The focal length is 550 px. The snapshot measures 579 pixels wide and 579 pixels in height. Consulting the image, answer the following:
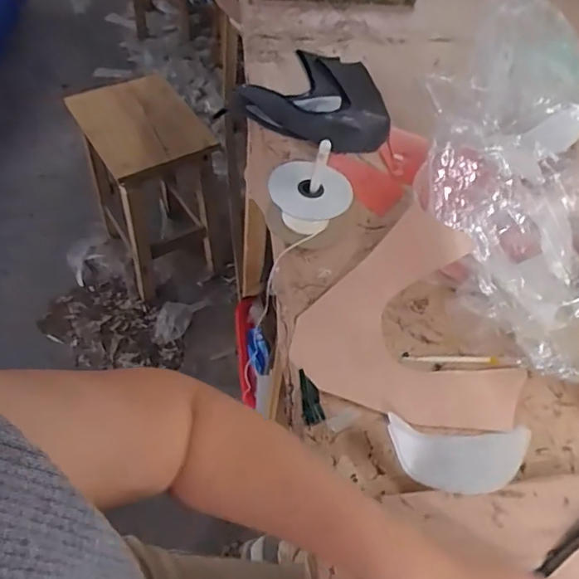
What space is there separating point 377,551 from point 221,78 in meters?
1.802

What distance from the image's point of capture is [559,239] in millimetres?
565

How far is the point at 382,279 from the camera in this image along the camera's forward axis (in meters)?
0.542

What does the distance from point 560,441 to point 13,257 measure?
142.1 cm

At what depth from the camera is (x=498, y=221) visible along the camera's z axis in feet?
1.724

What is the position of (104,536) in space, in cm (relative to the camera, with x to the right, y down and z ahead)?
(-10.0, 13.3, 29.6)

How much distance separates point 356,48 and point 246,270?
1.494ft

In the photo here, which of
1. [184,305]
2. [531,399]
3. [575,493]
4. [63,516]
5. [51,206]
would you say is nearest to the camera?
[63,516]

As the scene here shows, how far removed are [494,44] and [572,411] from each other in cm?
43.7

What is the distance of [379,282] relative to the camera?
543 millimetres

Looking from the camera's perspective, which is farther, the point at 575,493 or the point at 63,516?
the point at 575,493

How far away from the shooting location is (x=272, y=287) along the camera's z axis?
2.106 ft

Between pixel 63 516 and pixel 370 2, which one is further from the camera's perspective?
pixel 370 2

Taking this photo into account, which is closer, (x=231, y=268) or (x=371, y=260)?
(x=371, y=260)

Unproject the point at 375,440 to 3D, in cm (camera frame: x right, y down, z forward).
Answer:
(7.6, 13.4, 48.7)

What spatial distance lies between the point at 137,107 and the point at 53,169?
0.646 metres

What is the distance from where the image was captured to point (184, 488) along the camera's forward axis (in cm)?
39.5

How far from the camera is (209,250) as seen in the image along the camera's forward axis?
1.440m

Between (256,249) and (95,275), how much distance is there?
1.930 ft

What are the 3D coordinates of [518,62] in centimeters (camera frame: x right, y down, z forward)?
(27.5, -27.3, 66.1)

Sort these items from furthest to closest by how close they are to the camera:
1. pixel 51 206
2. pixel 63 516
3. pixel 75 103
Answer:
pixel 51 206 > pixel 75 103 > pixel 63 516

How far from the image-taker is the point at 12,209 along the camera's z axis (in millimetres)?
1588

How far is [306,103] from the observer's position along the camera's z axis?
748 millimetres
